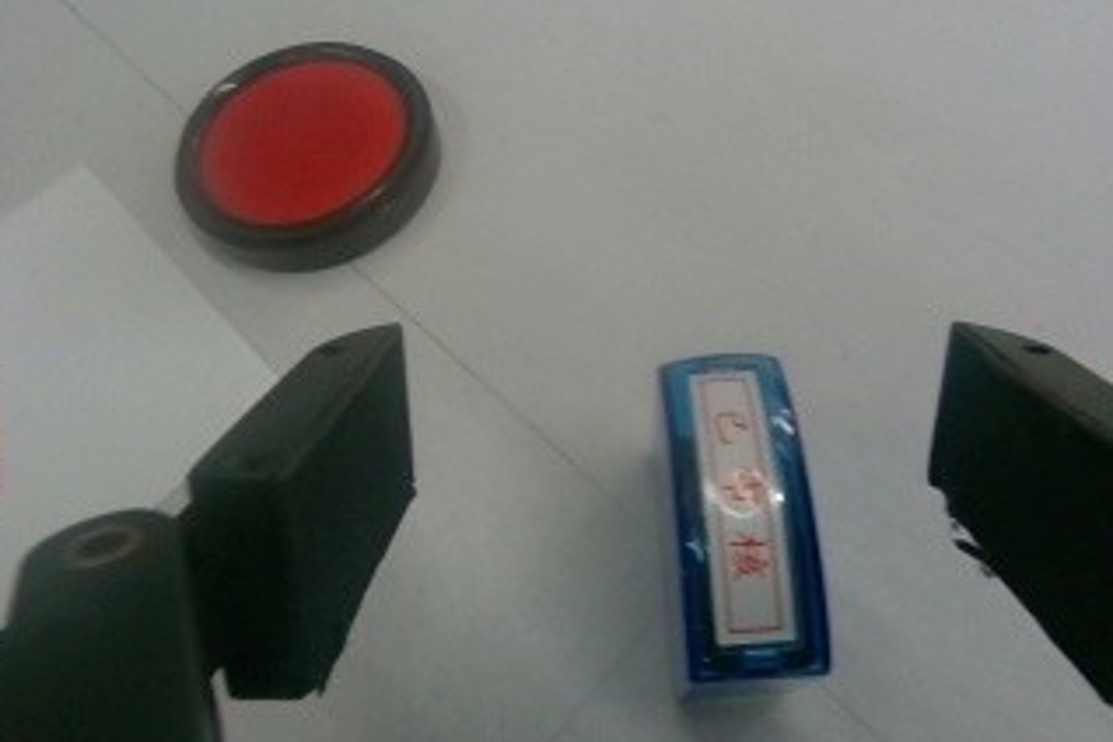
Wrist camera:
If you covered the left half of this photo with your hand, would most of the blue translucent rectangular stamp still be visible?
Yes.

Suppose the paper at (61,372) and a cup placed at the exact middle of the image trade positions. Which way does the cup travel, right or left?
Left.

